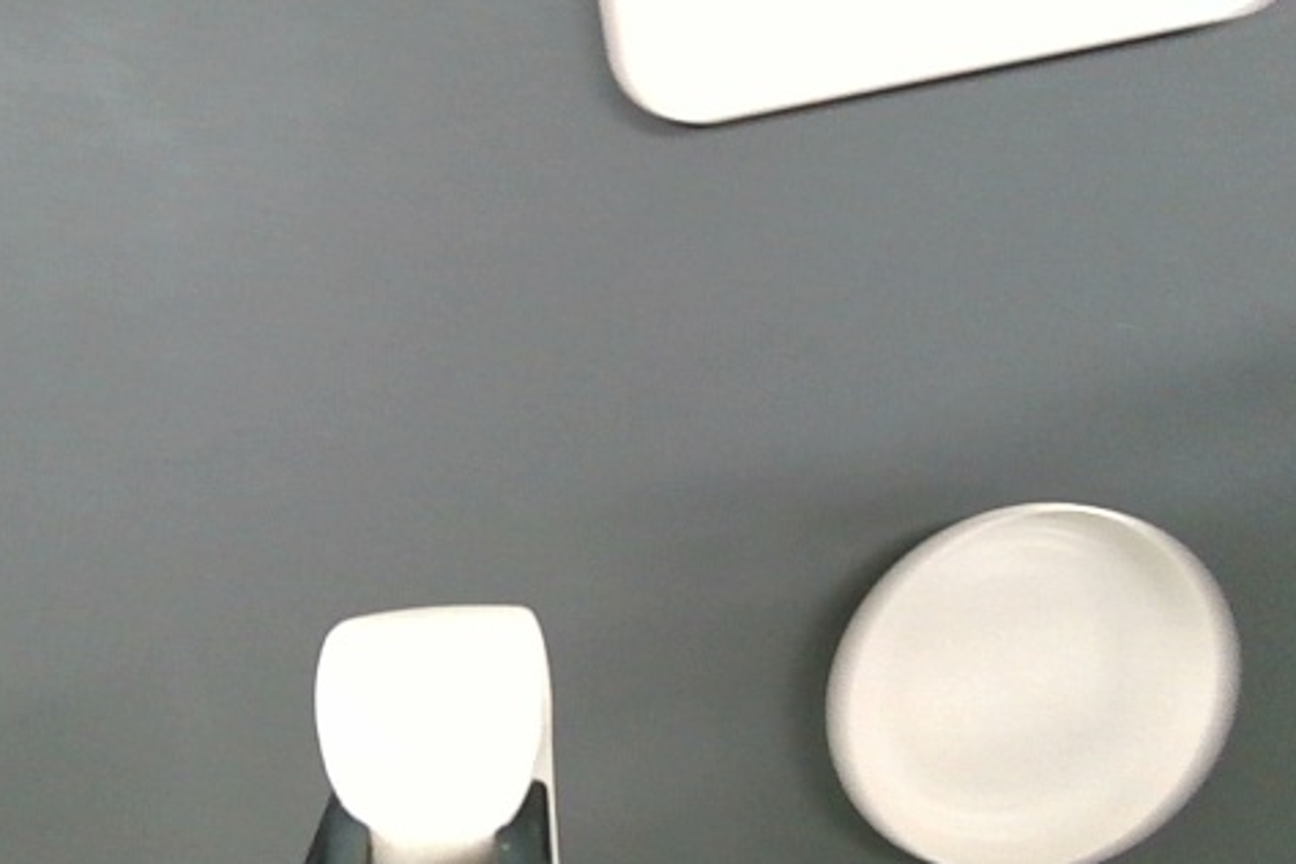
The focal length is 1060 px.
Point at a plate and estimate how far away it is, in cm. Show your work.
Pixel: (1032, 682)
Edges: (829, 690), (1234, 690)
Span in the image = 1234 - 829 = 405 px
Real span ≈ 21.2 cm
Distance = focal length × real span / span in the image = 1060 × 21.2 / 405 = 55.5 cm
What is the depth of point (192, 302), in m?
0.493
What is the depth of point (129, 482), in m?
0.510
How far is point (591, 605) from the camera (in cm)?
53.4
